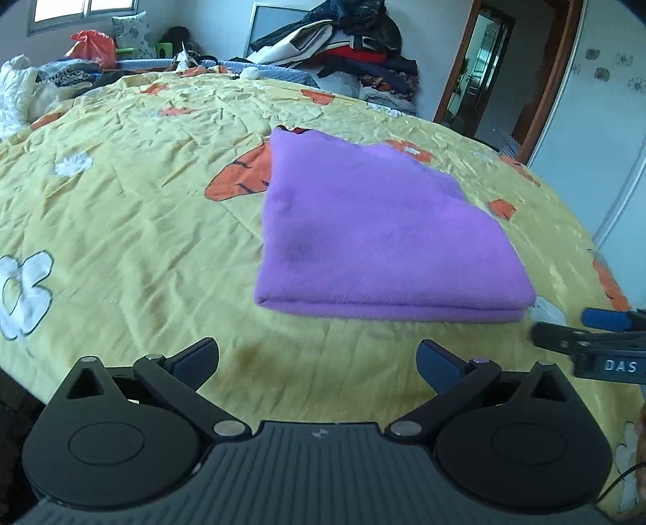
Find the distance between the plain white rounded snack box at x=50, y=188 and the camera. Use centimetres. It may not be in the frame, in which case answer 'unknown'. unknown
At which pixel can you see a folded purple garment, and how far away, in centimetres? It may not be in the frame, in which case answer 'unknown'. x=375, y=237, 24.4 cm
